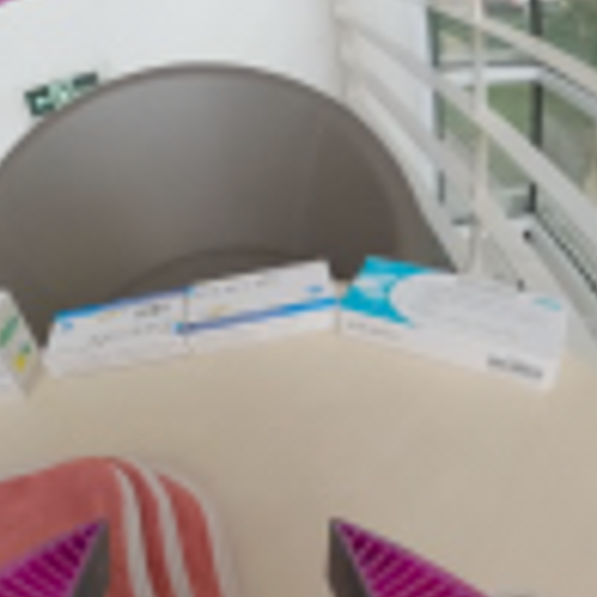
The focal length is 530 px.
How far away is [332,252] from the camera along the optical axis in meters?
0.951

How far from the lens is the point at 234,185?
95.8 cm

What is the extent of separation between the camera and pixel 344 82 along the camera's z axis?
2027mm

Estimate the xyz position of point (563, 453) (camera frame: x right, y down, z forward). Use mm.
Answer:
(157, 86, 272)

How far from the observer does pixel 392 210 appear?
0.850m

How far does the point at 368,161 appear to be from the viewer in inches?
34.62

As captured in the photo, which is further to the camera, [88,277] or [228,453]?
[88,277]

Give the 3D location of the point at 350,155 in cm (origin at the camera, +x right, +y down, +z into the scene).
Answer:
(9.4, -24.6, 89.8)

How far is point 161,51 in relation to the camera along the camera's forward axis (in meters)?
1.897

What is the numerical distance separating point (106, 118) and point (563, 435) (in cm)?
89.4

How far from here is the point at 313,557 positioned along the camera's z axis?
24.8 cm

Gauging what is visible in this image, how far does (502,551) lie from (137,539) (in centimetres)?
17.9

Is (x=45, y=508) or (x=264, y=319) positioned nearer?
(x=45, y=508)

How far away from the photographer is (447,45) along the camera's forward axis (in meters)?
2.176

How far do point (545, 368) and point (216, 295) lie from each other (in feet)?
0.779

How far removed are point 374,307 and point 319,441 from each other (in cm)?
10.1

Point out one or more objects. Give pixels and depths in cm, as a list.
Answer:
- grey curved seat (179, 216): 97.0 cm
- pale table (453, 429): 29.8 cm

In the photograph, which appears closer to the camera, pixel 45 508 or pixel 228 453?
pixel 45 508
